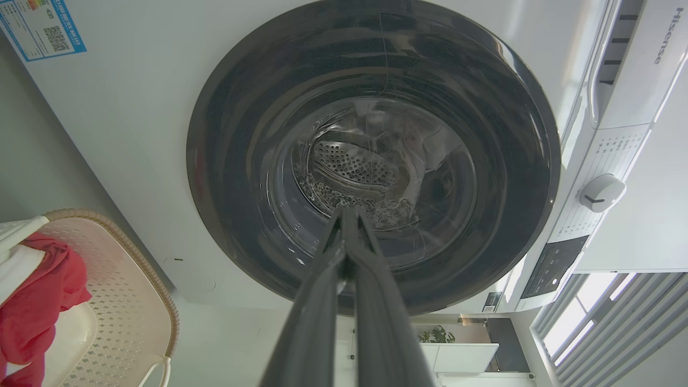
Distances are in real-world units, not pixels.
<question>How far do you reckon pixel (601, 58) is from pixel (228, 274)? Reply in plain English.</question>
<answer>Roughly 62.5 cm.</answer>
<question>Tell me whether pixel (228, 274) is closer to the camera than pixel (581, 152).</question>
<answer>No</answer>
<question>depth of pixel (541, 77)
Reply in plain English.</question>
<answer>Close to 27.5 cm.</answer>
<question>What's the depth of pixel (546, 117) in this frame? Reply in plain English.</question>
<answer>Looks like 27.7 cm.</answer>
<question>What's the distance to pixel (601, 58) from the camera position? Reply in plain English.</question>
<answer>The depth is 26.0 cm.</answer>
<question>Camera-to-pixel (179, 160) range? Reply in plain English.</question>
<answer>About 36.9 cm from the camera.</answer>
